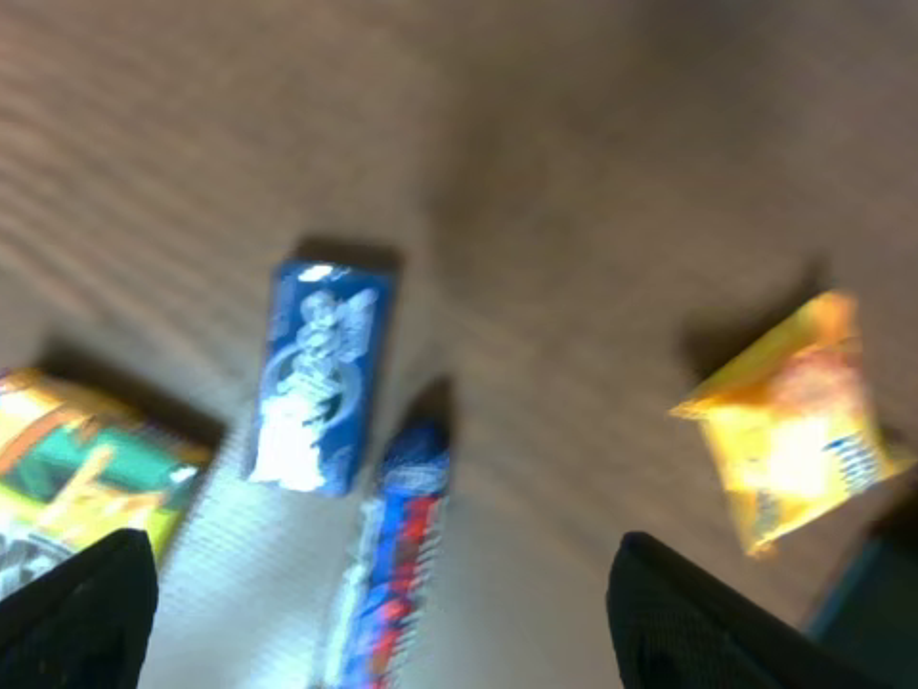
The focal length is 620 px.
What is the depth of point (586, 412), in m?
0.231
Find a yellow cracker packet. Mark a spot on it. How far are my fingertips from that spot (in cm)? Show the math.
Where the fingertips would meet: pixel (371, 565), depth: about 9.5 cm
Yellow cracker packet: pixel (783, 412), depth: about 19.3 cm
Forward = object depth - fingertip depth = 19.3 - 9.5 = 9.8 cm
Right of the fingertips: about 12.8 cm
Down from the fingertips: about -1.3 cm
Total distance = sqrt(forward^2 + right^2 + down^2) = sqrt(9.8^2 + 12.8^2 + (-1.3)^2) = 16.2 cm
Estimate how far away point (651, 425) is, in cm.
23.0
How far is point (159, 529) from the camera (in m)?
0.214
